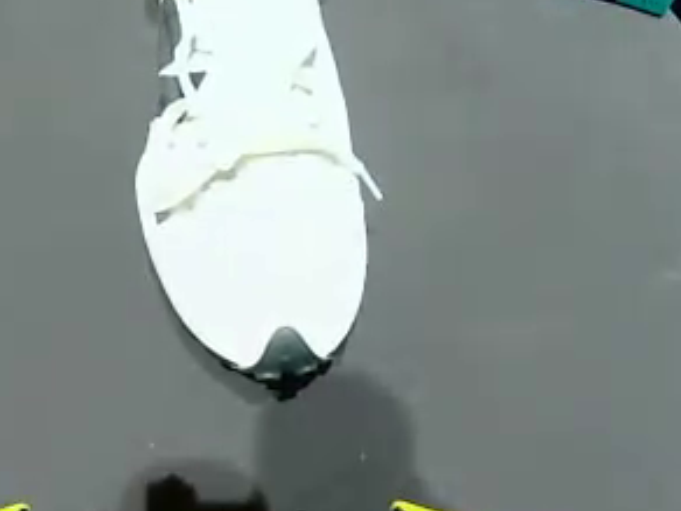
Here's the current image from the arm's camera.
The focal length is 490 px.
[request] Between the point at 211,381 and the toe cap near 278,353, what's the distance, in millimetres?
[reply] Straight line: 52 mm.
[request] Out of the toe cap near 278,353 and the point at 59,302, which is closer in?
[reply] The nearer one is the toe cap near 278,353.
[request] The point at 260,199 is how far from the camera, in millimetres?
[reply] I'd say 205 mm.
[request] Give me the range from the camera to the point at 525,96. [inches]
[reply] It's 13.7 in away.
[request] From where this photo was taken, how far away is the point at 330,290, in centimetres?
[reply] Approximately 20.2 cm.
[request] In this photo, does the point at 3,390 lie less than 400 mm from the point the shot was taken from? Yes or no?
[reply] Yes
